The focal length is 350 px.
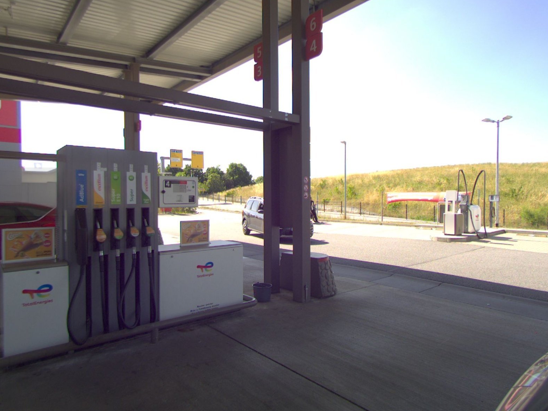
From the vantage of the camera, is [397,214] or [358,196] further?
[358,196]

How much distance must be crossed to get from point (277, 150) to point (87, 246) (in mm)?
3317

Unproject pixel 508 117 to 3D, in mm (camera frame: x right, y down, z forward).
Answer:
(10728, -3900, 16461)

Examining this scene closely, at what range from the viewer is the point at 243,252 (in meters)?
10.3

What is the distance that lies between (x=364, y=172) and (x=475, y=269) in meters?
54.1

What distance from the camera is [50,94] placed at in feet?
11.7

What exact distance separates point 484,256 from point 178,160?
2133 inches

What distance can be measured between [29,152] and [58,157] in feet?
2.21

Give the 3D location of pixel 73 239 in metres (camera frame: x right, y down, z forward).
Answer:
(-1.97, 0.32, 3.32)

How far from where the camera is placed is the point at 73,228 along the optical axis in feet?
10.9

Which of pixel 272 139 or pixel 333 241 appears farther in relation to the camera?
pixel 333 241

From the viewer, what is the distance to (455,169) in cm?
5159

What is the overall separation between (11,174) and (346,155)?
2168 centimetres

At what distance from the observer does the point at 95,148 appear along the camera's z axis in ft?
11.3

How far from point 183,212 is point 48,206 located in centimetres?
3192

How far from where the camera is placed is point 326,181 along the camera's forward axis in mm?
58877

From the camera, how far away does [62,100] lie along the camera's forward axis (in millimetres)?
3734

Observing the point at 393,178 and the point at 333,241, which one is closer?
the point at 333,241

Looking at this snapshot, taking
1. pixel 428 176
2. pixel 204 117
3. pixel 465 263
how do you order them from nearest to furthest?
pixel 204 117, pixel 465 263, pixel 428 176

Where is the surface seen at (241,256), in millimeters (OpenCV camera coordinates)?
(-910, 1353, 9537)

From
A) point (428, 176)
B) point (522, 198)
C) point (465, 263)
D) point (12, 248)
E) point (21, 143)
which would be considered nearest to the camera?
point (12, 248)

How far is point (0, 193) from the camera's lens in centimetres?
282

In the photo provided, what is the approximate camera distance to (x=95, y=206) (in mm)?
3437
